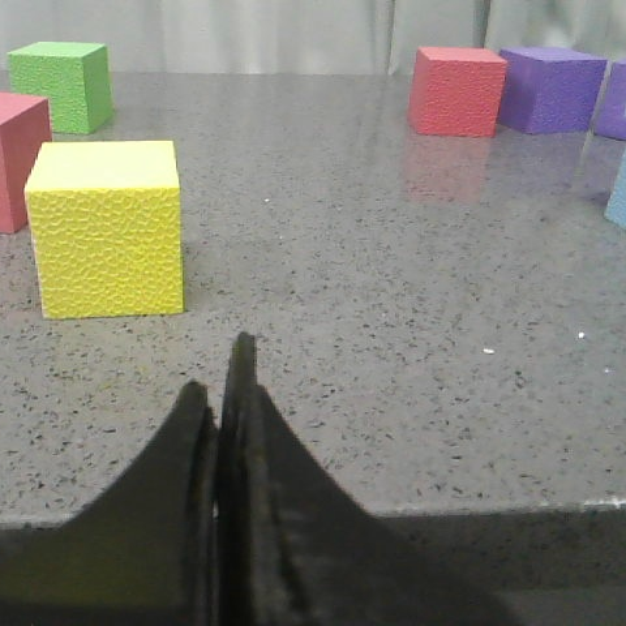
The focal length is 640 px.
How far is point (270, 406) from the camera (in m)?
0.106
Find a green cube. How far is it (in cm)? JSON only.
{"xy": [65, 72], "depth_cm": 49.4}
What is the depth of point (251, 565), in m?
0.073
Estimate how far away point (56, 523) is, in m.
0.184
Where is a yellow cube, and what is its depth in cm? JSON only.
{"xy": [103, 198], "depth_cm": 25.2}
